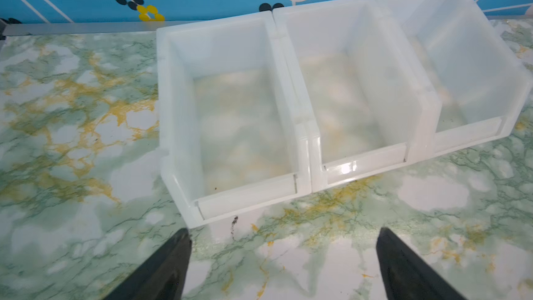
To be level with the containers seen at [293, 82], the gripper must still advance 127 millimeters.
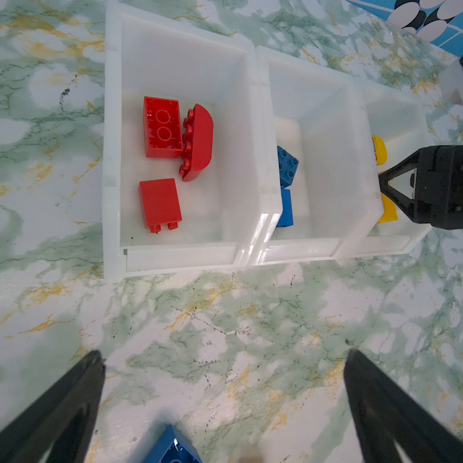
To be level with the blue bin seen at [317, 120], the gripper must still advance 255 millimeters.
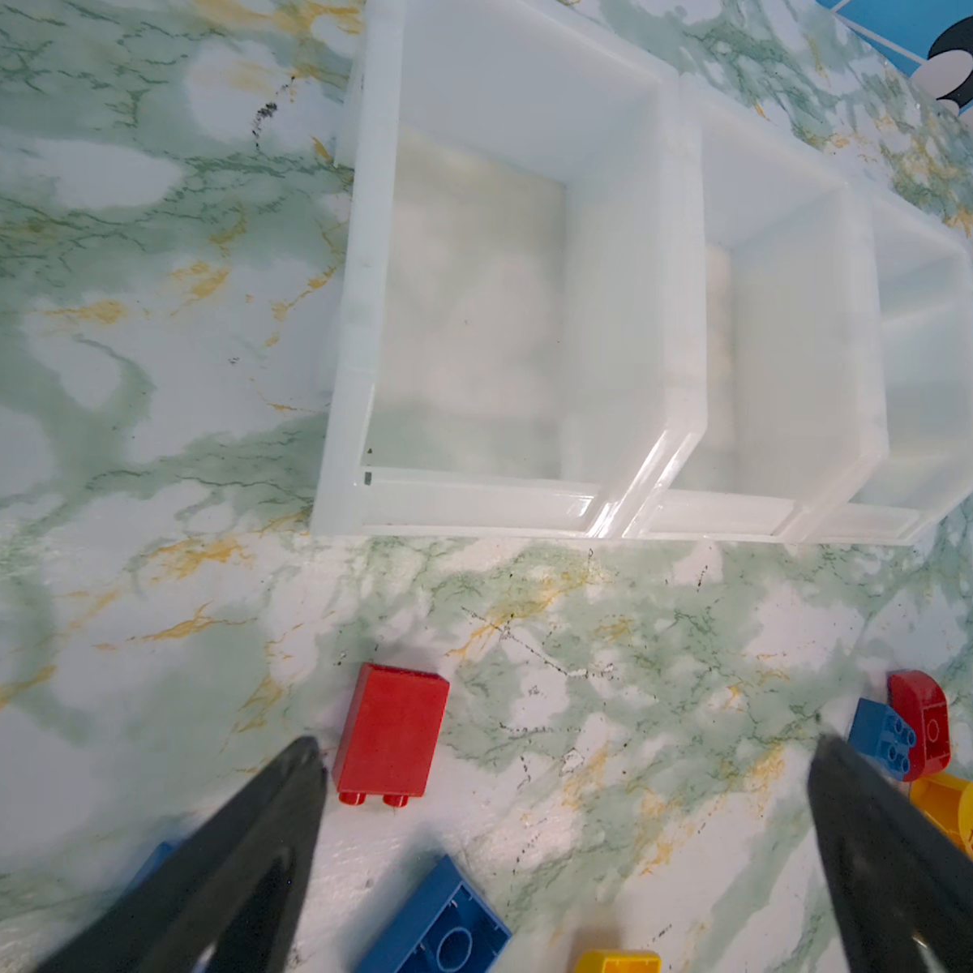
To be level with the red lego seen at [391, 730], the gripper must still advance 75 millimeters.
